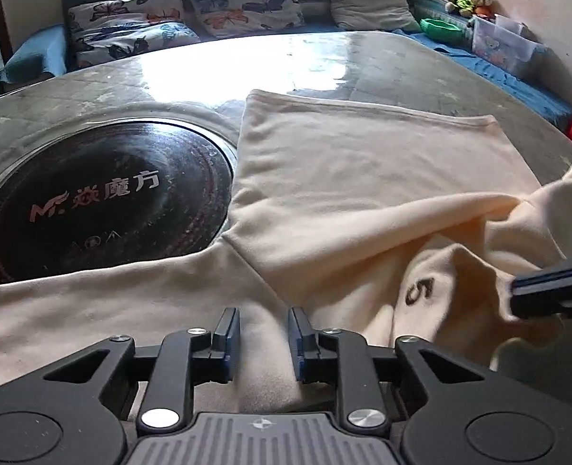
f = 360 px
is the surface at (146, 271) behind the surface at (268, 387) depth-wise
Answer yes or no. yes
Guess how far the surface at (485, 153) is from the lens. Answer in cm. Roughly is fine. 30 cm
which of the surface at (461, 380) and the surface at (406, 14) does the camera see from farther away the surface at (406, 14)
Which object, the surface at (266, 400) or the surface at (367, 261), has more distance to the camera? the surface at (367, 261)
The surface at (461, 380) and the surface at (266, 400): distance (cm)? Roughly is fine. 8 cm
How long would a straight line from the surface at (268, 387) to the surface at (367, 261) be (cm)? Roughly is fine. 9 cm
